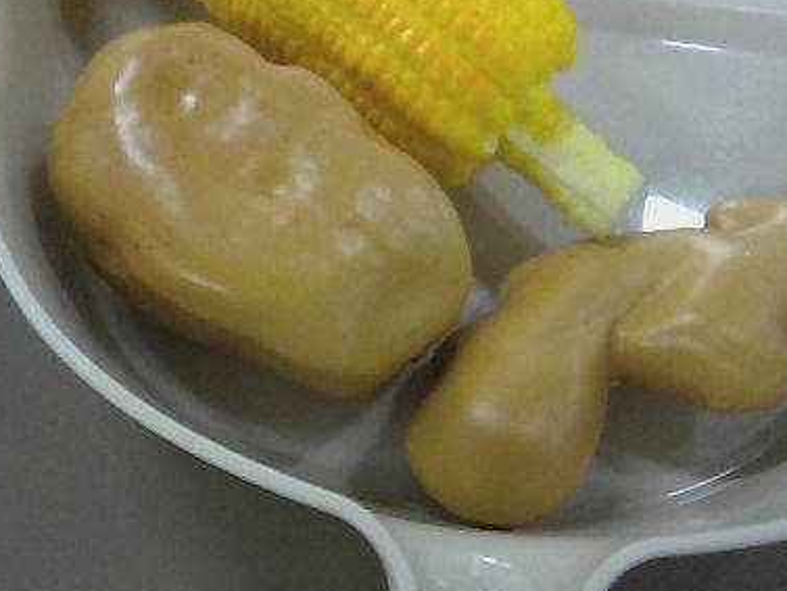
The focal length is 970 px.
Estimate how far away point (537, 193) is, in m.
0.241
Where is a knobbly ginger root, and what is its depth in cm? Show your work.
Pixel: (700, 314)
Opposite edges: (631, 237), (713, 409)
Size in pixels = √((713 − 631)² + (409 − 237)²) = 191 px
Real size ≈ 4.0 cm
Distance = focal length × real size ÷ size in pixels = 970 × 4.0 ÷ 191 = 20.3 cm
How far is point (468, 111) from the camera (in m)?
0.200
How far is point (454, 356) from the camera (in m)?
0.208
